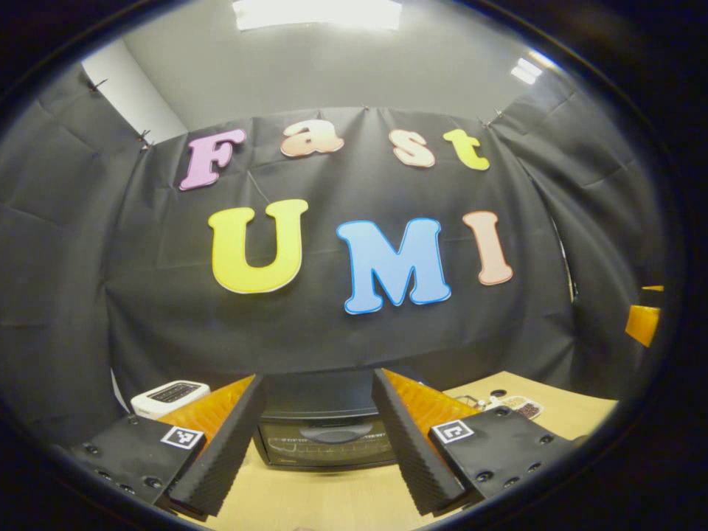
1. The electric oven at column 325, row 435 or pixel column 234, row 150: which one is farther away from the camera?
Pixel column 234, row 150.
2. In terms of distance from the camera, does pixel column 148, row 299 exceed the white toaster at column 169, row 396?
Yes.
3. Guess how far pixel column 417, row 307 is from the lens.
About 74.5 centimetres.
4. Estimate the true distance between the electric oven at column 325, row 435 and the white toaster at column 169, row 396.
About 40.4 centimetres.
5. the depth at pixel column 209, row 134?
About 93.3 centimetres.
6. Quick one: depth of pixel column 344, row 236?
About 76.9 centimetres.
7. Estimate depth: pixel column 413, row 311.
About 74.1 centimetres.
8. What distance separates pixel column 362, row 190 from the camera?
About 83.9 centimetres.
